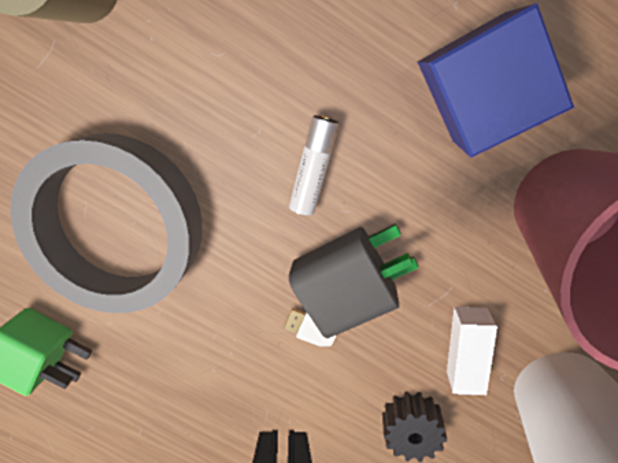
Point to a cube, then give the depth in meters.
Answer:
[498, 81], 0.186 meters

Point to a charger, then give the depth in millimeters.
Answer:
(348, 280), 236 millimeters

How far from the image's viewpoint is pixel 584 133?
9.11 inches

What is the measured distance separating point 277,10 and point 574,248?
0.168 meters

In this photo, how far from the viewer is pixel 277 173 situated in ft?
0.831

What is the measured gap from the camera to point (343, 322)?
0.245 m

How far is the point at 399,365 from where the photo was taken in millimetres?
289

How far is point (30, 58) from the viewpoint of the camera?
244 millimetres

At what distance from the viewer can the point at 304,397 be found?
306 millimetres

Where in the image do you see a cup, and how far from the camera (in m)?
[611,256], 0.231 m

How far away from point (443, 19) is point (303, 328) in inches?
7.11

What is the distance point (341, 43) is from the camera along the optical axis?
227 mm

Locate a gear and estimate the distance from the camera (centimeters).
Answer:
(414, 426), 28.0 centimeters

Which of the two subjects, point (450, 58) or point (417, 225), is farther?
point (417, 225)

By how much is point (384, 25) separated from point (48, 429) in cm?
35.4

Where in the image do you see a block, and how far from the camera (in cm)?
(470, 349), 25.8 cm

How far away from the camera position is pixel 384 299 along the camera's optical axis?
0.238 m

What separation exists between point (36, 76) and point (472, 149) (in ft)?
0.738

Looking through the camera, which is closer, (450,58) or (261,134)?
(450,58)

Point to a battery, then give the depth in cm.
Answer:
[314, 165], 23.5 cm

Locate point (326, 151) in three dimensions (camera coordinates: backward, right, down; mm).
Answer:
(-234, 9, -40)

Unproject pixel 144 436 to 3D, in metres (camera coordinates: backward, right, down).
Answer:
(-0.332, -0.119, 0.149)
